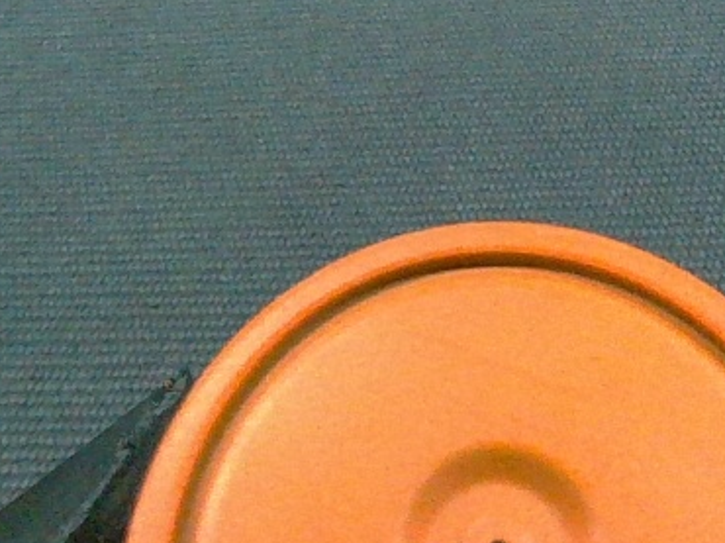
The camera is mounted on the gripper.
Range to the surface at column 551, row 34? Roughly is fine.
18 centimeters
Find the depth of the orange cap seen at column 510, row 489. Roughly is fine.
6 centimeters
What's the camera depth reading for the surface at column 349, row 149? Roughly is fine.
17 centimeters
The surface at column 218, row 240 closer than the surface at column 692, row 308?
no
hey which is further back, the surface at column 22, row 451 or the surface at column 498, row 93
the surface at column 498, row 93
How far away from the viewer does the surface at column 463, row 179 sit? Roughly is fine.
16 centimeters
